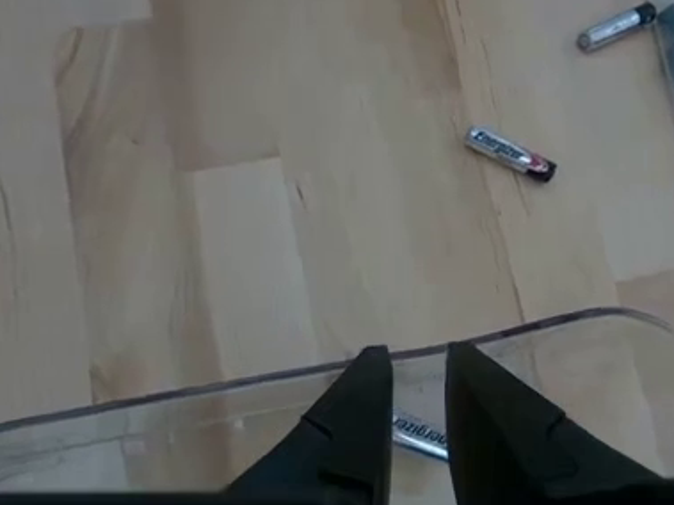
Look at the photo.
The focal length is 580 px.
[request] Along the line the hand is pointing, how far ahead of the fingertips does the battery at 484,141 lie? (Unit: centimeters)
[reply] 17.4 cm
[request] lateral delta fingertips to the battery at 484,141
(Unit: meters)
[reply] Right by 0.050 m
